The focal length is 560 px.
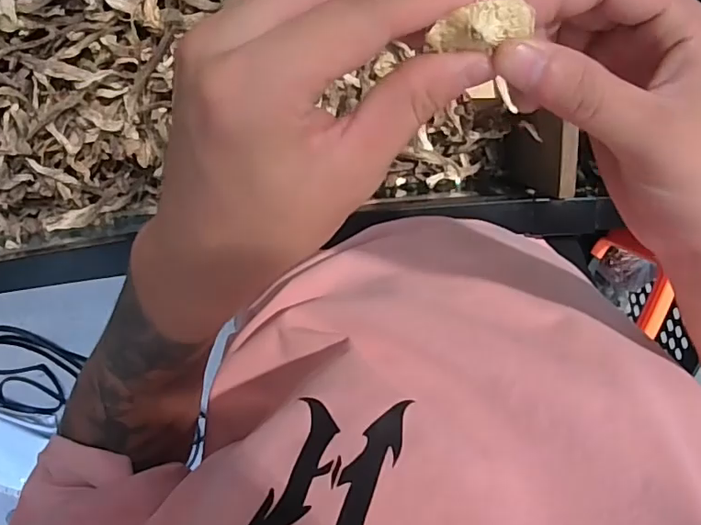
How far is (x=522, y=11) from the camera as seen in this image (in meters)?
0.15

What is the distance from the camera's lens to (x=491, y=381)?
245mm

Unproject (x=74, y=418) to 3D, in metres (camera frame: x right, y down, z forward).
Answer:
(-0.152, 0.083, 0.273)

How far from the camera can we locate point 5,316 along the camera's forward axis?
52.81 inches

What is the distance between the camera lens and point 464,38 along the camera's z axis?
152 mm

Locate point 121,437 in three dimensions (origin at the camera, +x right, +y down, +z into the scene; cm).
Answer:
(-11.8, 8.8, 26.2)

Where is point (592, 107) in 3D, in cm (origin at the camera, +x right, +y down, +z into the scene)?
(7.1, -4.7, 15.2)

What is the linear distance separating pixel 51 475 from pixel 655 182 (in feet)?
1.11

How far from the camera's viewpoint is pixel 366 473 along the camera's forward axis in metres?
0.20

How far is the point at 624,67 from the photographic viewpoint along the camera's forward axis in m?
0.17

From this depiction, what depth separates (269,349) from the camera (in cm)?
33.4

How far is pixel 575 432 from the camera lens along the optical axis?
20.9 cm

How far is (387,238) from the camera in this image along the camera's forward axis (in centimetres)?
37.6

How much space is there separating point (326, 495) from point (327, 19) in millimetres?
158
